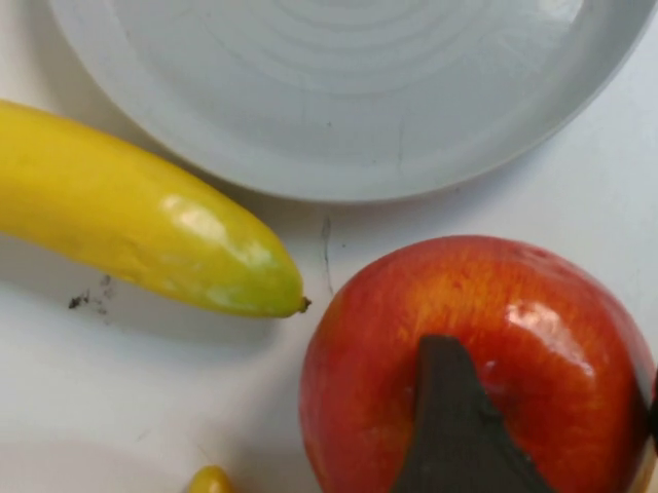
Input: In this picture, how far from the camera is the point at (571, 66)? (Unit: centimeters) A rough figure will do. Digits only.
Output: 19
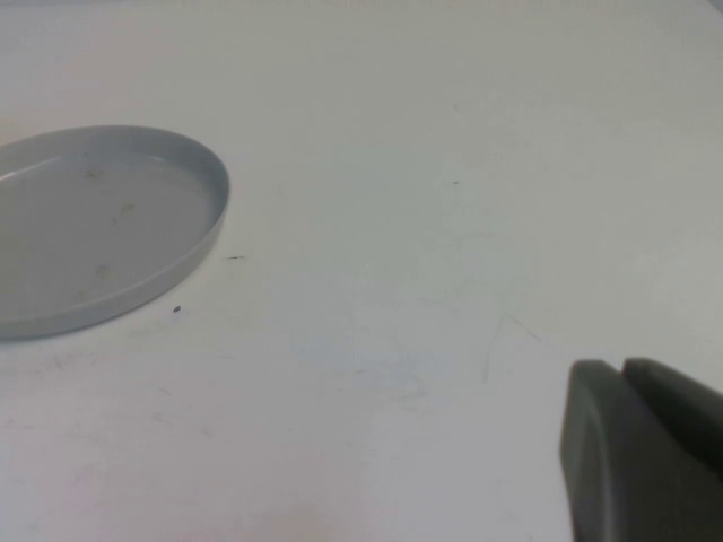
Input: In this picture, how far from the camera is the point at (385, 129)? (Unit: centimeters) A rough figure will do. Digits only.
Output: 50
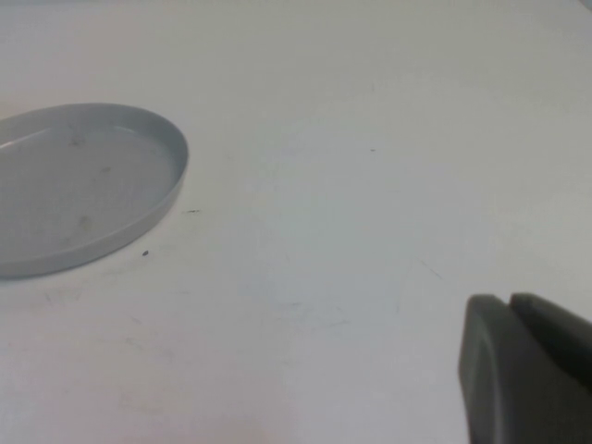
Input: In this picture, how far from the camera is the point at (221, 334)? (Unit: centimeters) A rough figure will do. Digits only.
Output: 30
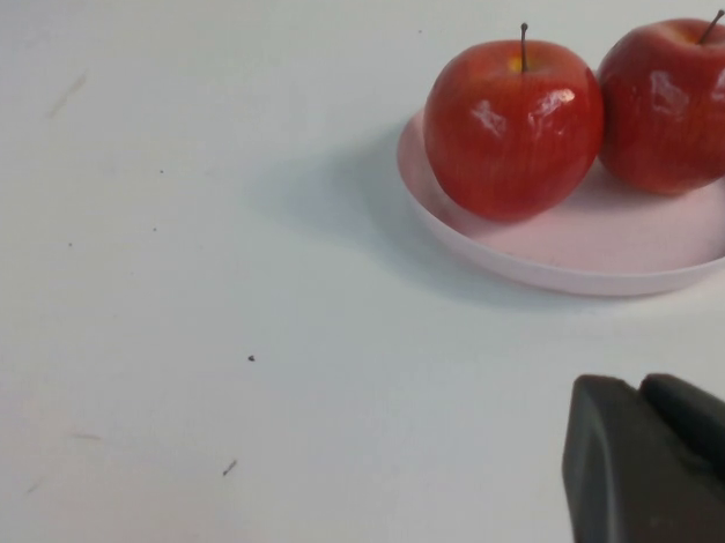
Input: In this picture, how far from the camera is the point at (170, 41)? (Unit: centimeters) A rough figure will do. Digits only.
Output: 53
